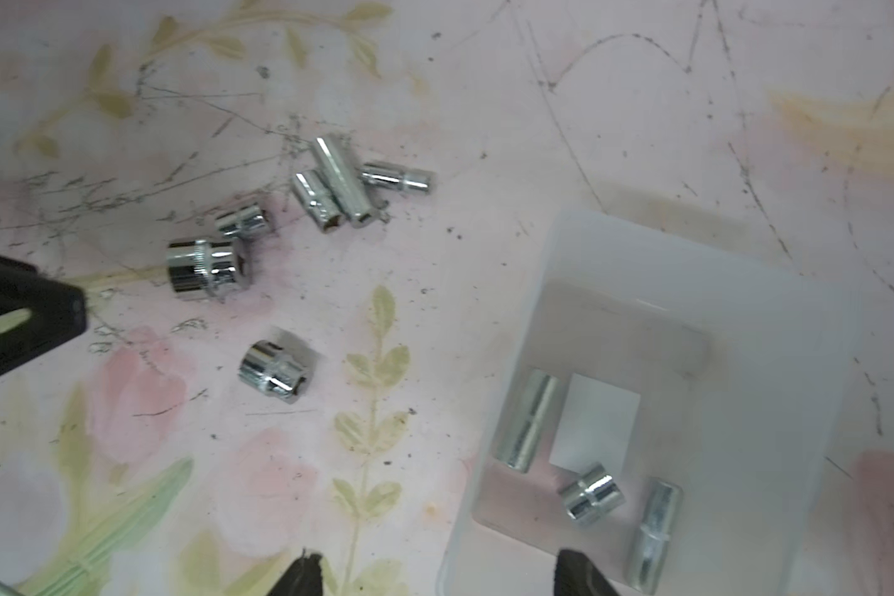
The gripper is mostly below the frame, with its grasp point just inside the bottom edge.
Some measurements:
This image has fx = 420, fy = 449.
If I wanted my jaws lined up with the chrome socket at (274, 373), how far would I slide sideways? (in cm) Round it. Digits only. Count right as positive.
-8
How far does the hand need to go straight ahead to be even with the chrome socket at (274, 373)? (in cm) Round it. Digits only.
12
